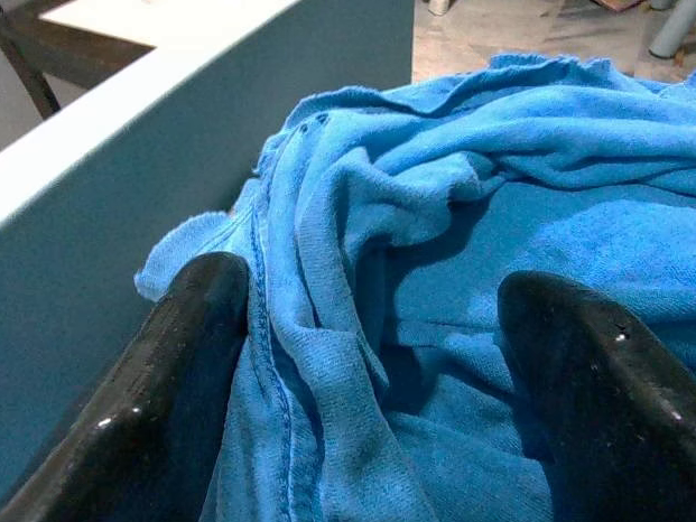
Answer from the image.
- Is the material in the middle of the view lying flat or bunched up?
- Bunched up and wrinkled
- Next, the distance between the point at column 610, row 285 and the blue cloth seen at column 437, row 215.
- About 1.7 in.
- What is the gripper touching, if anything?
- Blue fabric
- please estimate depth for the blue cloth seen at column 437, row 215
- About 4.3 in.
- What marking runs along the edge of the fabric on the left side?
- A line of darker blue stitching runs along a seam there.
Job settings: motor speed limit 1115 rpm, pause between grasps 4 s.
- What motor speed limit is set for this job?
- The motor speed limit is set to 1115 rpm.
